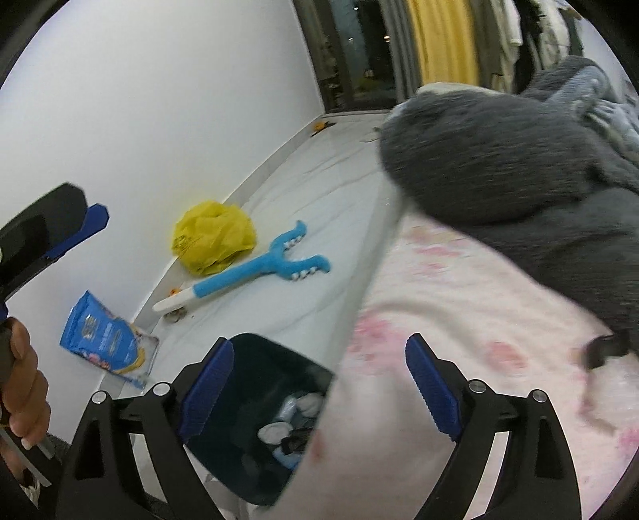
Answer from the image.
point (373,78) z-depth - 1628 millimetres.
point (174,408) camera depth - 61 millimetres.
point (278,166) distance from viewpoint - 1446 millimetres.
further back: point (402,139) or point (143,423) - Point (402,139).
